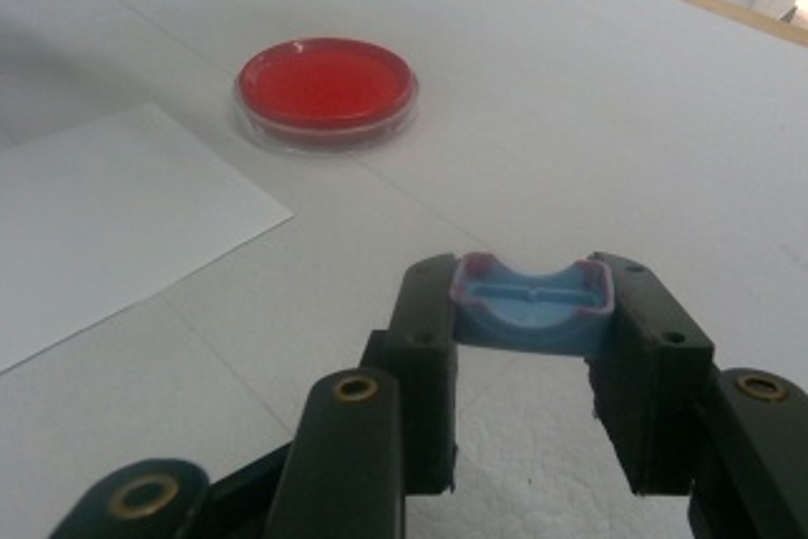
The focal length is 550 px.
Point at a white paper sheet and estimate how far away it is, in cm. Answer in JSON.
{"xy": [91, 212], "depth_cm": 19.2}
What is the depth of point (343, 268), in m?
0.185
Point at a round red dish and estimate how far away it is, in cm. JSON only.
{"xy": [325, 86], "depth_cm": 24.2}
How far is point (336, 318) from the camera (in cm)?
17.0
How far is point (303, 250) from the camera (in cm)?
18.9
